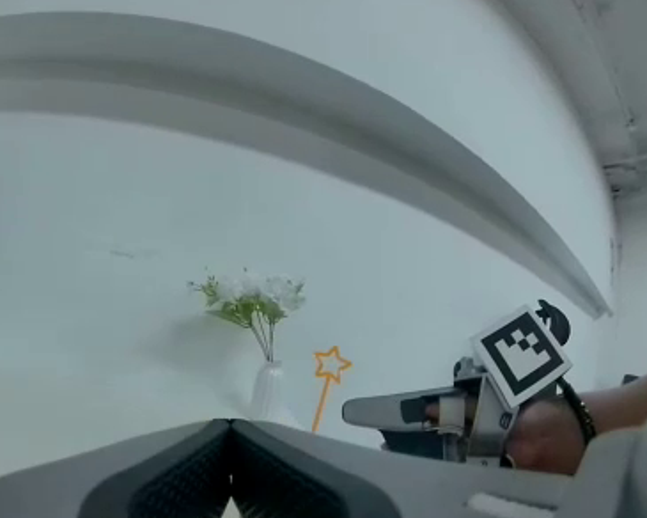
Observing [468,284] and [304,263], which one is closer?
[304,263]

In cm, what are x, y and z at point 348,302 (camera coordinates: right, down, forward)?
(6.4, 10.7, 68.7)

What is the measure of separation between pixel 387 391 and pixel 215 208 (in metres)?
0.682

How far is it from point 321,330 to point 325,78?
0.567m

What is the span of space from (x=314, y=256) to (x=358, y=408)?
434 mm

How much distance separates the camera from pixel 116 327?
402mm

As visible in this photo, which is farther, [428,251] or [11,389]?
[428,251]

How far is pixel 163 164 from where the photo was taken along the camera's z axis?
47.5cm

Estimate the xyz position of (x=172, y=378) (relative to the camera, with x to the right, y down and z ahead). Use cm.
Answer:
(-29.8, 25.1, 45.4)

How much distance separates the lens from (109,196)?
411mm

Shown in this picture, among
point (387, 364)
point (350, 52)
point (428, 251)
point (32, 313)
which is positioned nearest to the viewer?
point (32, 313)

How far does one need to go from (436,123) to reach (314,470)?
0.779 meters

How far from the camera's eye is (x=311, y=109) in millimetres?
661

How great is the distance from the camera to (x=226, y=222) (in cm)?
53.6

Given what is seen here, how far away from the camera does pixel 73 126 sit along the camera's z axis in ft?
1.226

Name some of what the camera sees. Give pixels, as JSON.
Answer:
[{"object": "star", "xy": [332, 366]}]

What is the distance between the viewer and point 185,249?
48.8 cm

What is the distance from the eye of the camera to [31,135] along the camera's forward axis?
1.050 ft
